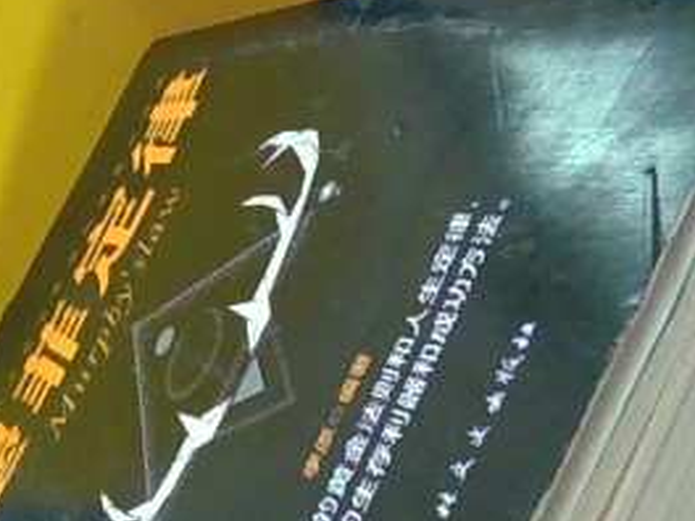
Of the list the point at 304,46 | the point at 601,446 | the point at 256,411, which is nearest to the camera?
the point at 601,446

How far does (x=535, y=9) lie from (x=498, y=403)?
6.2 centimetres

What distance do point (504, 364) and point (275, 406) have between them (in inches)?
1.73

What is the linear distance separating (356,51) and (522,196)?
0.068 m

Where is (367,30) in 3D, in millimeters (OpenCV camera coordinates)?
(3, -41, 186)

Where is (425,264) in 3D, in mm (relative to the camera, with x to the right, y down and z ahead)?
(10, 1, 134)

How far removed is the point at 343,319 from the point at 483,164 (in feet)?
0.094

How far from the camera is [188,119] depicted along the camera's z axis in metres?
0.235

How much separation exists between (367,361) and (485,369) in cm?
2.2

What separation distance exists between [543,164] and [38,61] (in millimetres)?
184

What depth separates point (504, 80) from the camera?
14.2 centimetres

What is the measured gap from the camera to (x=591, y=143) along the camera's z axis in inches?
4.74

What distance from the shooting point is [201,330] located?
0.178 meters

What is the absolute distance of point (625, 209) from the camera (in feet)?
0.361

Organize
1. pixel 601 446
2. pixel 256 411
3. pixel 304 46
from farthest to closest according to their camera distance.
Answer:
pixel 304 46 > pixel 256 411 > pixel 601 446

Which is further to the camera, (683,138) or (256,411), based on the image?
(256,411)

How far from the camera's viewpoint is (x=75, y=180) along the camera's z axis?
0.912ft

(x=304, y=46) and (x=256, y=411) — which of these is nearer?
(x=256, y=411)

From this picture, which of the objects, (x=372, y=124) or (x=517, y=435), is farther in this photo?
(x=372, y=124)

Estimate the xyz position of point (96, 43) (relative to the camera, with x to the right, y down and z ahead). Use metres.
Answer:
(-0.068, -0.058, 0.278)

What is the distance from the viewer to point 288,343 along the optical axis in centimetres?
15.2

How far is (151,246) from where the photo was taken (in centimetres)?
21.5

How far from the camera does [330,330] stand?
145 mm
